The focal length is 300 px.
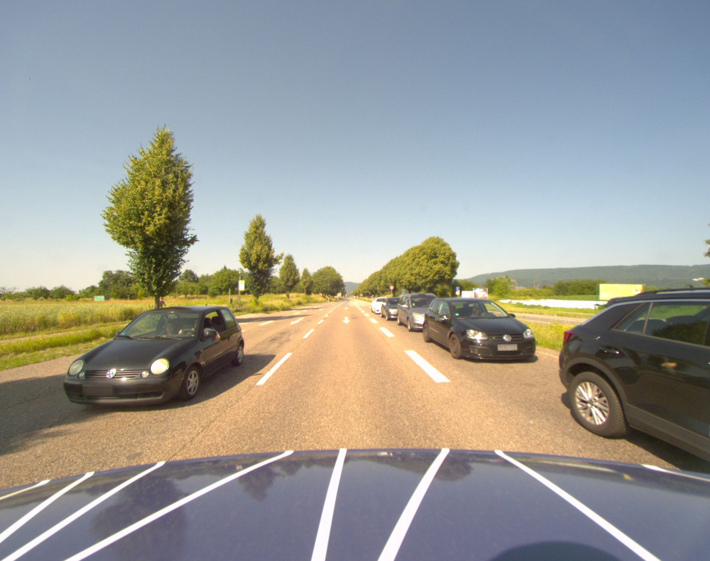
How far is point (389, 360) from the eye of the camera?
25.5ft

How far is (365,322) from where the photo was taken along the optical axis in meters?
18.6

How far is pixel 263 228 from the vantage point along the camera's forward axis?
3667 cm

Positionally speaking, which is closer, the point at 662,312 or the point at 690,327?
the point at 690,327

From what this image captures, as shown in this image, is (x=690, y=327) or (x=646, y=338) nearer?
(x=690, y=327)

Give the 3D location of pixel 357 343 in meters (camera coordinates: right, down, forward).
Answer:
(0.08, 2.22, 10.47)

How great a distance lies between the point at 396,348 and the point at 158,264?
45.9 ft

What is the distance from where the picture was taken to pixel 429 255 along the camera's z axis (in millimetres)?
76469

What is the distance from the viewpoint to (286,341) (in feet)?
37.4

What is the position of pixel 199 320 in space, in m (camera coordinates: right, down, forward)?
(-2.91, 0.75, 5.51)

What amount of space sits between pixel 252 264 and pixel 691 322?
36.0 m

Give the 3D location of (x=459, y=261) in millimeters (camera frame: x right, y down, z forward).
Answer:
(25791, -4528, 76441)

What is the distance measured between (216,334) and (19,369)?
5606 millimetres

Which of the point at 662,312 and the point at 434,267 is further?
the point at 434,267

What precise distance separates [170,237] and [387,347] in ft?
45.1

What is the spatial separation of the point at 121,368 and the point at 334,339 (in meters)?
7.82

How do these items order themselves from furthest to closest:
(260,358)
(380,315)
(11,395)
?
1. (380,315)
2. (260,358)
3. (11,395)

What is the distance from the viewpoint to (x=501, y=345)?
259 inches

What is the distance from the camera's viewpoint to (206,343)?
564 centimetres

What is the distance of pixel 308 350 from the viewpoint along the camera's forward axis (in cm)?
934

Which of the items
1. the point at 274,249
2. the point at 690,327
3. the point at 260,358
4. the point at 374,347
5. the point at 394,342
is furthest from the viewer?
the point at 274,249

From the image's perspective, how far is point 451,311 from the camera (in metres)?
8.13

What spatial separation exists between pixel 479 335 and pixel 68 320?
21714mm
